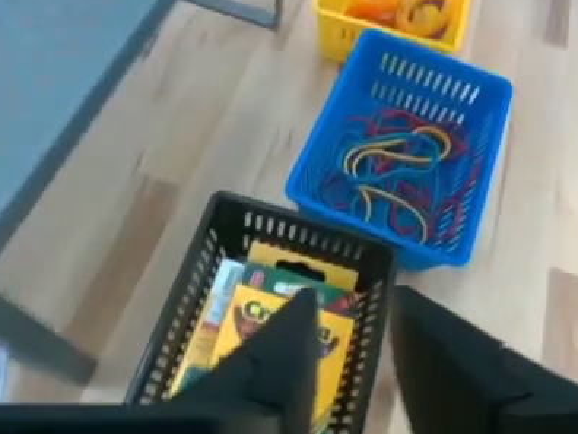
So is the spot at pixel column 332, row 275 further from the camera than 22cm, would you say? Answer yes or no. yes
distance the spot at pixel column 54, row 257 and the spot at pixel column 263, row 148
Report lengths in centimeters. 15.9cm
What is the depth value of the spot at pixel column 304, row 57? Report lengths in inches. 15.7in
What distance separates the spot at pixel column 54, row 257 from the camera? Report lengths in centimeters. 30.9cm
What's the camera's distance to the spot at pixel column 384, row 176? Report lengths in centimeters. 32.6cm
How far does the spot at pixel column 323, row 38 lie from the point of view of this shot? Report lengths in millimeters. 375mm
